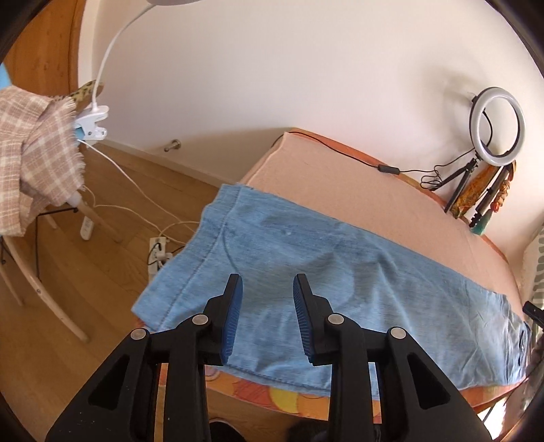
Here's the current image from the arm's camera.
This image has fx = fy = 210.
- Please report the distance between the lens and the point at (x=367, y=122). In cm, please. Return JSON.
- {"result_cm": 55.1}
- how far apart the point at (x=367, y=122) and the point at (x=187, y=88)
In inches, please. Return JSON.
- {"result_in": 27.6}
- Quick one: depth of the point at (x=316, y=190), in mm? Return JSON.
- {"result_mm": 375}
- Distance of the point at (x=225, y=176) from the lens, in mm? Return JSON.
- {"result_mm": 897}
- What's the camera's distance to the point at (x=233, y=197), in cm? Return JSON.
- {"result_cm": 29.6}
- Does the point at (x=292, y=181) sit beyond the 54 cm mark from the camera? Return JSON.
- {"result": false}
